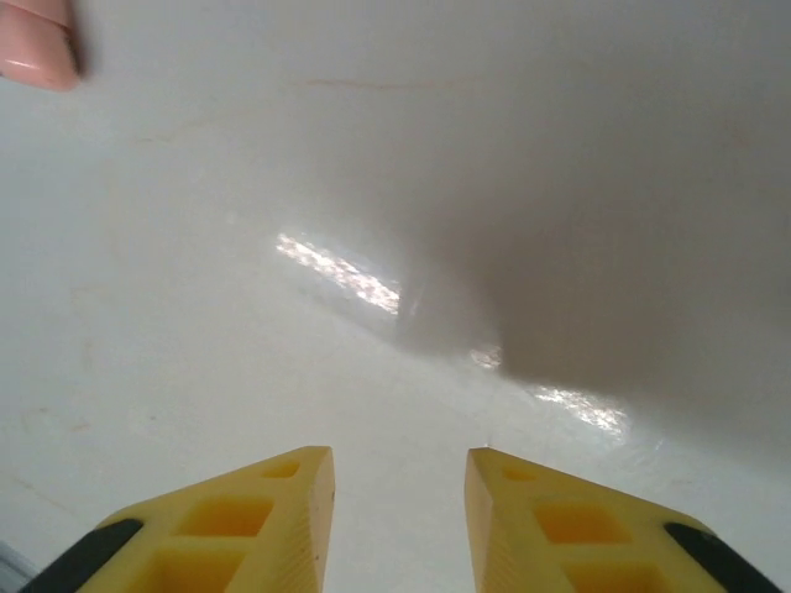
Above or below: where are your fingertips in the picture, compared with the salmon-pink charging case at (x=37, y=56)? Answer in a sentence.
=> In the picture, the fingertips are below the salmon-pink charging case at (x=37, y=56).
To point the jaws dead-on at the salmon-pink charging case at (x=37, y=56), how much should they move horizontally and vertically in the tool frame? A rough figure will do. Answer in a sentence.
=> It's 8 centimeters left and 7 centimeters up.
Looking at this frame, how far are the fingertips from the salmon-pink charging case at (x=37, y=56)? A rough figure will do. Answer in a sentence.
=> I'd put it at 12 centimeters.
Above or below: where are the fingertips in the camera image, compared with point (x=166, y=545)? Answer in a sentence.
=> The fingertips appear above point (x=166, y=545) in the camera image.
